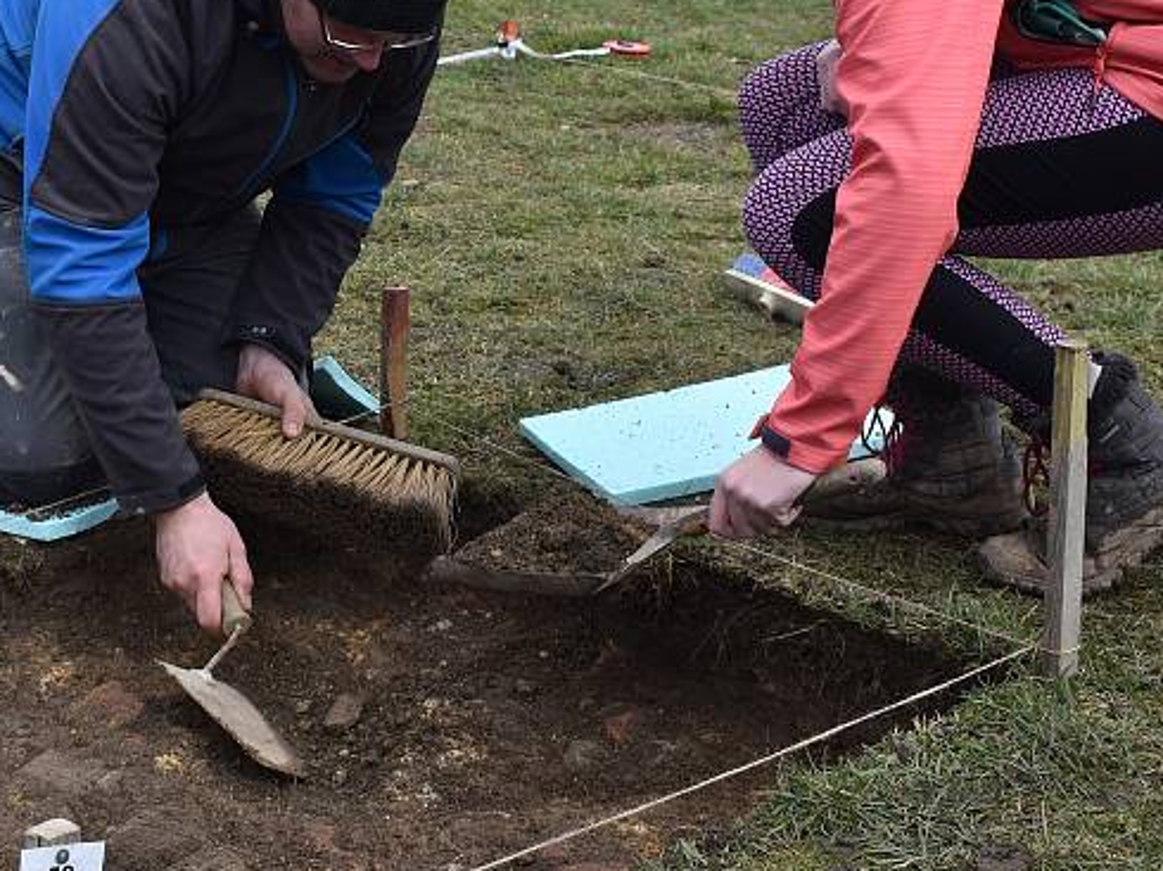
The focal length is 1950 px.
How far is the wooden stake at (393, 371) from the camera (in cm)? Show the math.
Edge pixels: (395, 286), (395, 438)
Actual size ≈ 27.2 cm
Size in pixels = 438 − 286 = 152 px
Distance = focal length × actual size ÷ size in pixels = 1950 × 27.2 ÷ 152 = 348.9 cm
